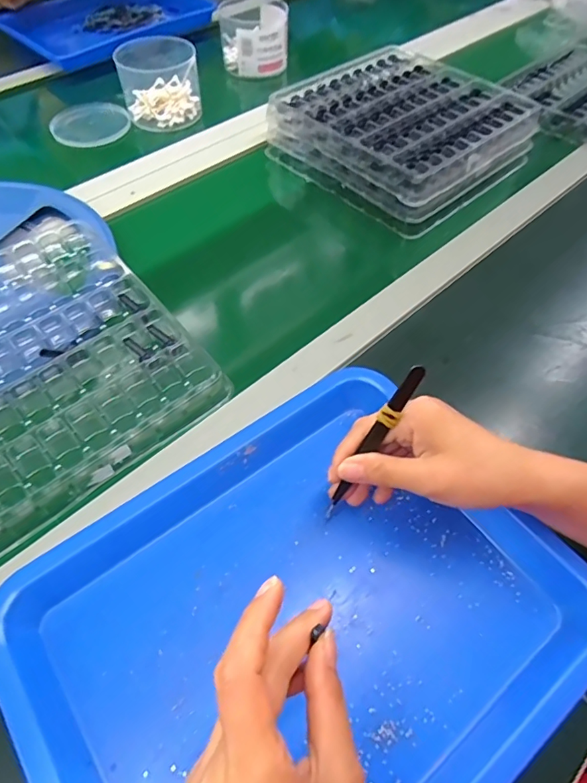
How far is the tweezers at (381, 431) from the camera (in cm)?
33.0
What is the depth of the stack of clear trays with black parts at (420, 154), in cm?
65.0
